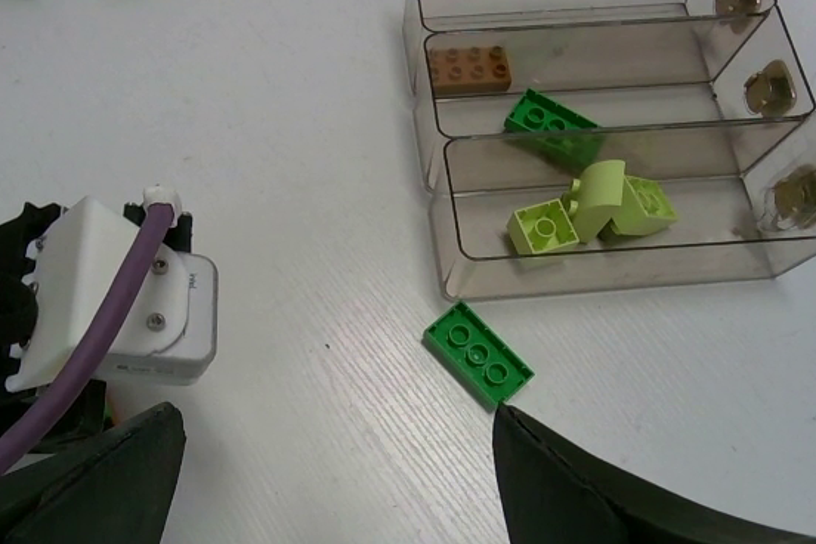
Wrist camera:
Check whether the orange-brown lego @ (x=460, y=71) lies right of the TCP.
yes

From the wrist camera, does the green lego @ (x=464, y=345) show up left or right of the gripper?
right

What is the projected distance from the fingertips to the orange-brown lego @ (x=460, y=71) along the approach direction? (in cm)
33.0 cm

